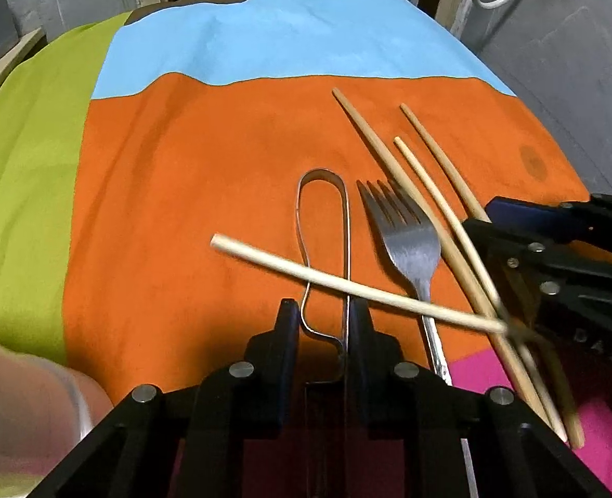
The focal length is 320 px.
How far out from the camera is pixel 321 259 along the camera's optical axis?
5.36 inches

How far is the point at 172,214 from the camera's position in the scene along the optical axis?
13.9 cm

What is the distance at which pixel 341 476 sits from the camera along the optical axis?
3.74 inches

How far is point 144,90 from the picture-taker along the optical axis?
0.556 ft

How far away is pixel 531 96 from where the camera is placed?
57.7 cm

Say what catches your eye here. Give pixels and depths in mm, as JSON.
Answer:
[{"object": "cloth", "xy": [171, 188], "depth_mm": 144}, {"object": "bent metal loop utensil", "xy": [323, 209], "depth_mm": 148}, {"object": "steel fork", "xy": [403, 239], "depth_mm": 128}]

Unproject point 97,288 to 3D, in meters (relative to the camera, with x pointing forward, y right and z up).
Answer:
(0.121, -0.094, -0.019)

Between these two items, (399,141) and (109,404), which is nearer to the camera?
(109,404)

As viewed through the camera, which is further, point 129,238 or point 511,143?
point 511,143

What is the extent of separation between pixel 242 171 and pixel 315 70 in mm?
105

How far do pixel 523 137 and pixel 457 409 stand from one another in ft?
0.709

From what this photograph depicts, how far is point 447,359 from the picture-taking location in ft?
0.381

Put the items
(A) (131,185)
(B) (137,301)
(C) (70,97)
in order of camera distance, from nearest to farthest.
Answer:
(B) (137,301) → (A) (131,185) → (C) (70,97)

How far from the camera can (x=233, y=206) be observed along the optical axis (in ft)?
0.473

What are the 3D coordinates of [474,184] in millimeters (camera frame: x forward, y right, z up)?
(165, 98, 36)

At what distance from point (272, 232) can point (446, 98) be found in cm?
16.5

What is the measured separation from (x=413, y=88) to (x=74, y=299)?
0.804ft

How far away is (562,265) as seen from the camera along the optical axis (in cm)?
9.3
